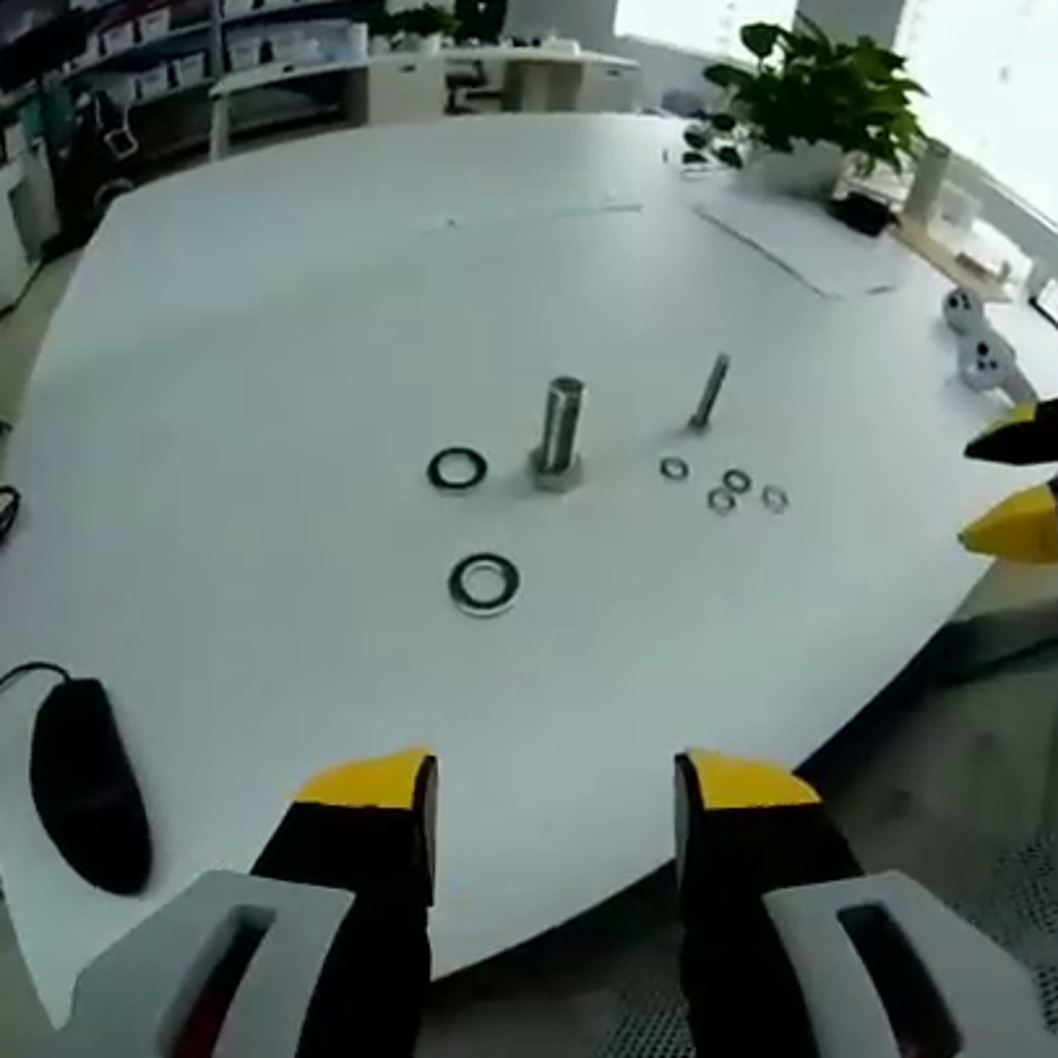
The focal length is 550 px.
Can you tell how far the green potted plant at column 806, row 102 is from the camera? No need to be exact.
roughly 67 centimeters
